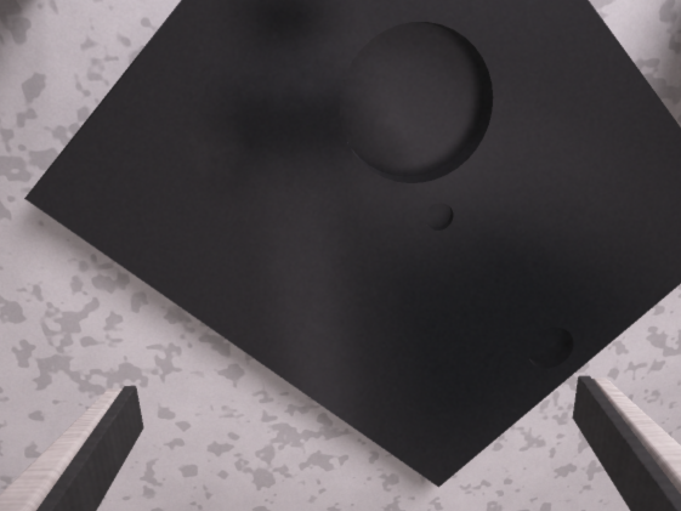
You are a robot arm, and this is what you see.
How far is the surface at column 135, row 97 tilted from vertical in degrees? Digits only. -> 90
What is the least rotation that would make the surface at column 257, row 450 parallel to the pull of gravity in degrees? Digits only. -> 90
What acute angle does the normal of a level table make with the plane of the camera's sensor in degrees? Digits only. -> 67
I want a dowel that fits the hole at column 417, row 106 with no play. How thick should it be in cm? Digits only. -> 4.9
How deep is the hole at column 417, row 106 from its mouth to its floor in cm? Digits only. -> 0.9
